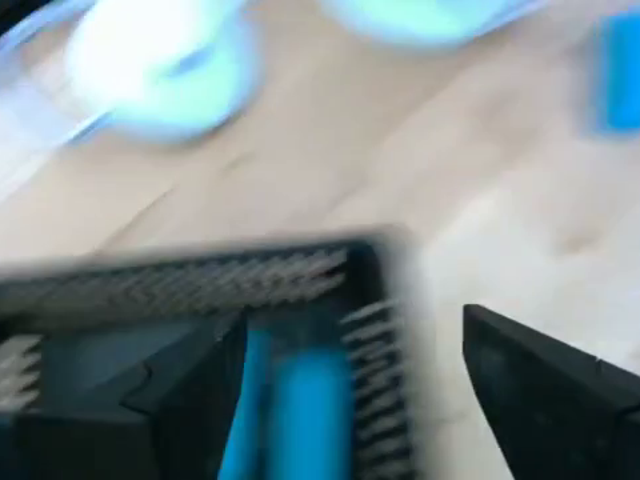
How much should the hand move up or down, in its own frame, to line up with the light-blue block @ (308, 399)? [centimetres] The gripper should go 4.7 centimetres down.
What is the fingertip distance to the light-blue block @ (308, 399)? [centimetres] I estimate 5.6 centimetres.
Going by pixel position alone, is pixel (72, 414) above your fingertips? No.
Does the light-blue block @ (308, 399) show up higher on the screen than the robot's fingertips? No.
